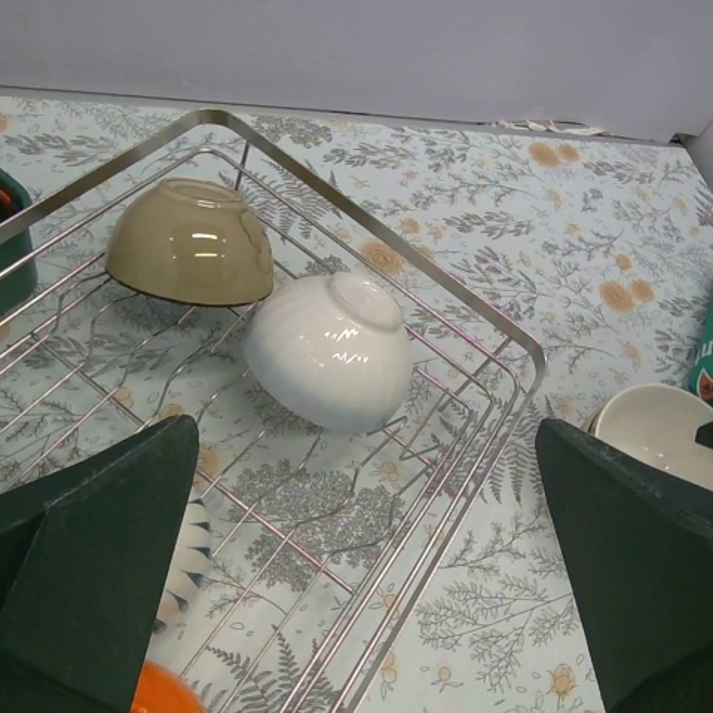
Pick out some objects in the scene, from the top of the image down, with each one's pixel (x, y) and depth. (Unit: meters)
1. beige bowl: [189, 241]; 0.354 m
2. white bowl: [333, 351]; 0.348 m

